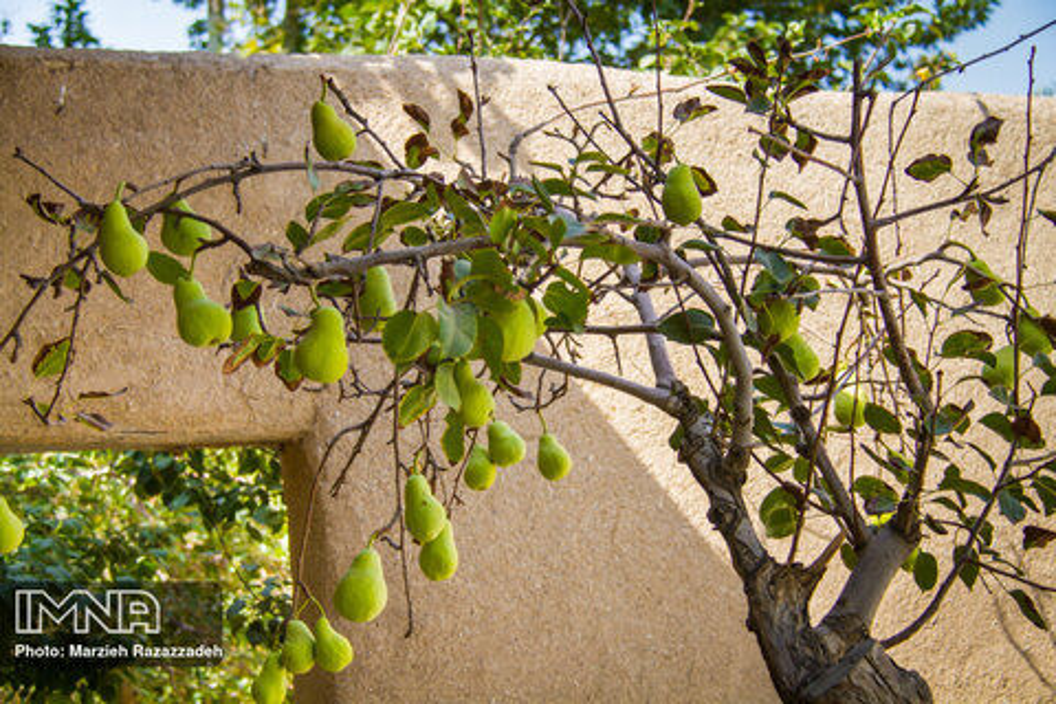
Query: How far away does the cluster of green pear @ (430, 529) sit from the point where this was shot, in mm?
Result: 2018mm
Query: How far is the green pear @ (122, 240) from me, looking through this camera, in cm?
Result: 186.9cm
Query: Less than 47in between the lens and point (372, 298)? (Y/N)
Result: N
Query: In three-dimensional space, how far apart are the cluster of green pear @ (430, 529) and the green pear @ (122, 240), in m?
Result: 0.515m
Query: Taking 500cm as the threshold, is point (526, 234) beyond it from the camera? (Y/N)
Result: N
